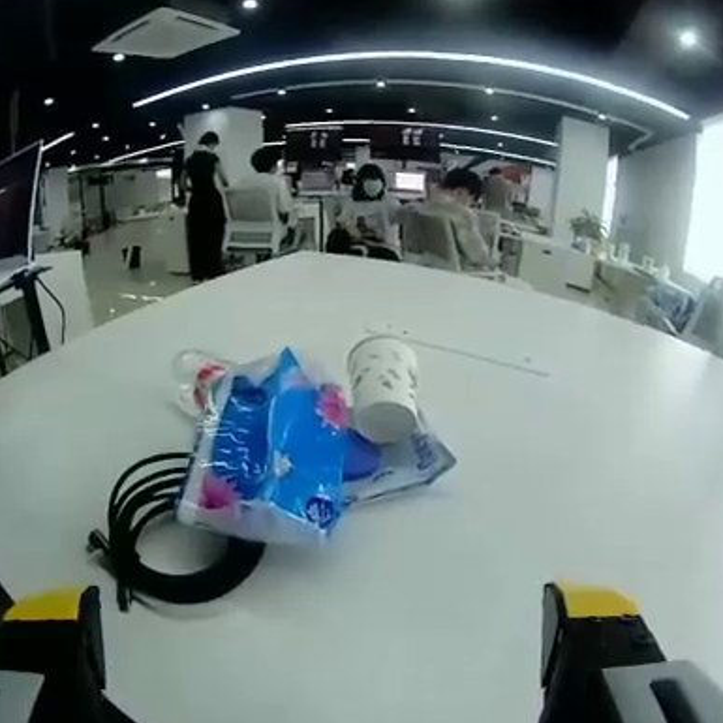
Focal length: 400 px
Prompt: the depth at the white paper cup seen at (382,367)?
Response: 34cm

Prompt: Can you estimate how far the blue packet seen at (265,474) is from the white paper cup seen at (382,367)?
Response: 16cm

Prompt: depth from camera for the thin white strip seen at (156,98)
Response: 379cm

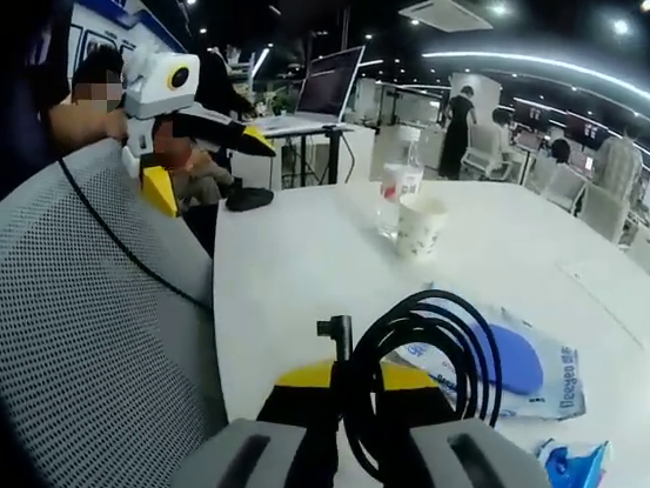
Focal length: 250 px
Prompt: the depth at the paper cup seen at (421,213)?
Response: 31cm

